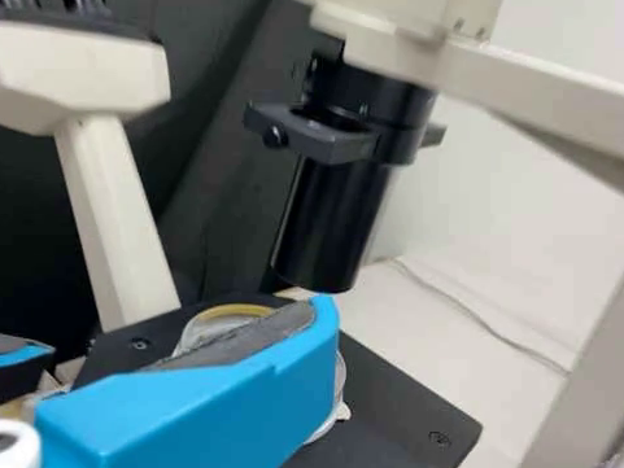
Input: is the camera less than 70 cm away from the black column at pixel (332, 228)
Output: yes
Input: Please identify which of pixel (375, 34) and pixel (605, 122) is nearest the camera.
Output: pixel (605, 122)
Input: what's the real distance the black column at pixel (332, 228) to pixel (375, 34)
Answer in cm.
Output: 9.0 cm
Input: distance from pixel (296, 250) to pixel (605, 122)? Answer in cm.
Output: 14.7 cm
